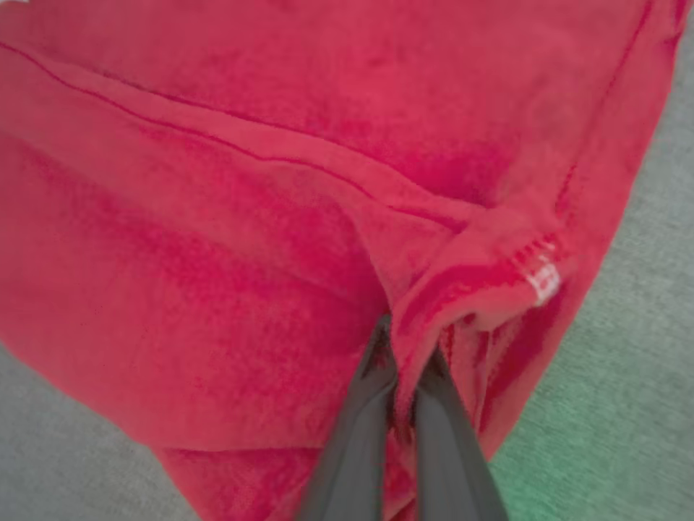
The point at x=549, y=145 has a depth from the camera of 0.097 m.
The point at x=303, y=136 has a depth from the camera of 0.116 m.
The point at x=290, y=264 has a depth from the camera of 0.112 m.
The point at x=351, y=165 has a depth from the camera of 0.109 m.
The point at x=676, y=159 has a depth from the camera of 0.092 m.
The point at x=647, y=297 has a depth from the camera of 0.090 m.
